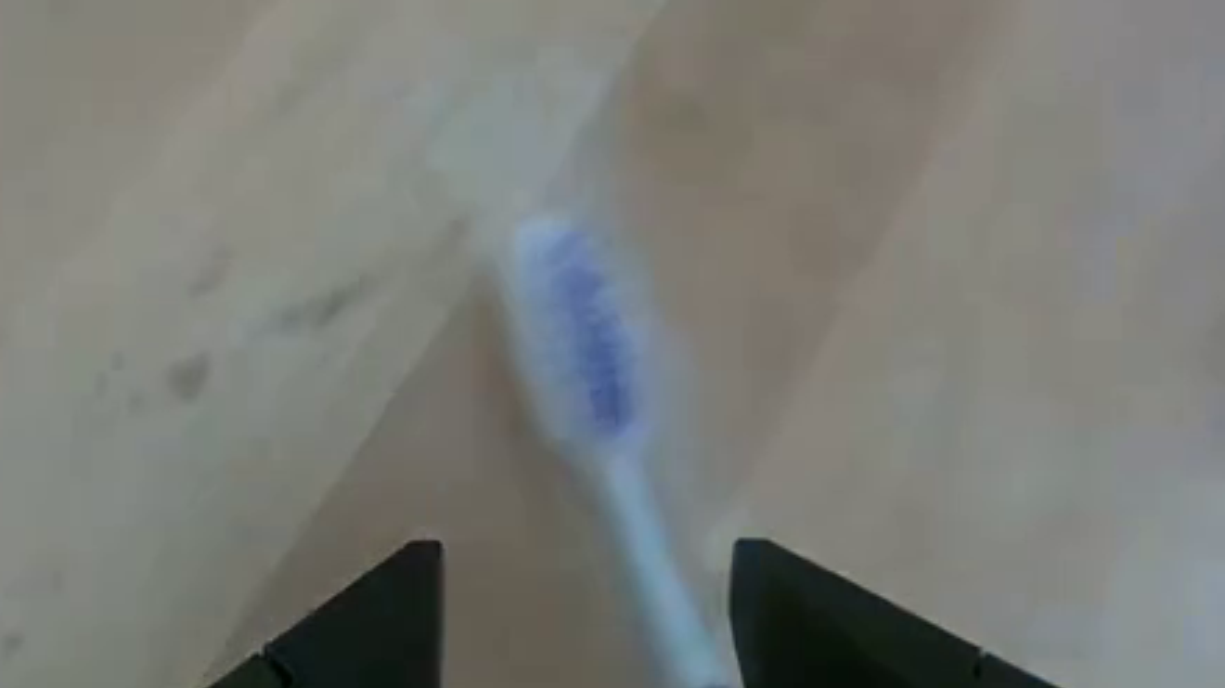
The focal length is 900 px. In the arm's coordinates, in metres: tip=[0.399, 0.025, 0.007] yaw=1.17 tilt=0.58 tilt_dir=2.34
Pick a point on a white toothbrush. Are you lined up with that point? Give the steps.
White toothbrush: pixel (577, 335)
Going straight down, the gripper lands at: (555, 571)
Gap right in the image ≈ 0.002 m
Gap up in the image ≈ 0.033 m
Image right, in the arm's axes = (cos(yaw), sin(yaw)) = (cos(1.17), sin(1.17)) = (0.390, 0.921)
Image up, in the arm's axes = (-sin(yaw), cos(yaw)) = (-0.921, 0.390)
Move = gap right * image right + gap up * image up = 0.002 * (0.390, 0.921) + 0.033 * (-0.921, 0.390) = (-0.030, 0.015) m
New position = tip + move = (0.399, 0.025) + (-0.030, 0.015) = (0.369, 0.040) m
Length of the move = sqrt((-0.030)^2 + 0.015^2) = 0.034 m
Lined up (within 0.02 m)? 0.034 >= 0.02, so no
